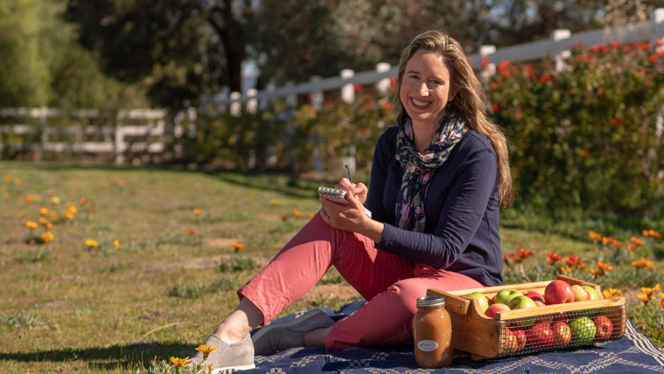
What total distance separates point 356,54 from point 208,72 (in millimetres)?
6481

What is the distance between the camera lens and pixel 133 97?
78.3 feet

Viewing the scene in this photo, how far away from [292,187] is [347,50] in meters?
5.35

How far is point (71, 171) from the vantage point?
14516mm

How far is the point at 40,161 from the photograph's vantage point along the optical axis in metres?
19.2

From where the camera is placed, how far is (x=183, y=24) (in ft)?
56.6

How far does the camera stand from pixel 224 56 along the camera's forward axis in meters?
19.6

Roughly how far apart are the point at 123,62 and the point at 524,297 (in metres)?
16.8

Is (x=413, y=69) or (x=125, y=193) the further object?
(x=125, y=193)

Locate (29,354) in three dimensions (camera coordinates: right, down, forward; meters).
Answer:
(-1.37, 0.76, 3.09)

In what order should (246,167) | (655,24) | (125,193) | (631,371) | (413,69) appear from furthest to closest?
1. (246,167)
2. (125,193)
3. (655,24)
4. (413,69)
5. (631,371)

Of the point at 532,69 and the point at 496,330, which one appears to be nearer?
the point at 496,330

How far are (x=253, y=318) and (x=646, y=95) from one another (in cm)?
493

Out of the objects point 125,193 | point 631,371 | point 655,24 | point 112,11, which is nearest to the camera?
point 631,371

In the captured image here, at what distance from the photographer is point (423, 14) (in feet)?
49.1

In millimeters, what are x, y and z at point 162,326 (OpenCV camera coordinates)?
(-877, 720, 3518)

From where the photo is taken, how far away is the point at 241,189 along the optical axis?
10.4 metres

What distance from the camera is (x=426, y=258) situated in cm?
277

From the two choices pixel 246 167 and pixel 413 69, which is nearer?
pixel 413 69

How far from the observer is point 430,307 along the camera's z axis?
8.28 feet

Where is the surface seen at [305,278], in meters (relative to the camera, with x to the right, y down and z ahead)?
(-0.11, 0.37, 2.75)

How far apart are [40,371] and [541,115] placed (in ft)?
17.5

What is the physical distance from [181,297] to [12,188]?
24.0 ft
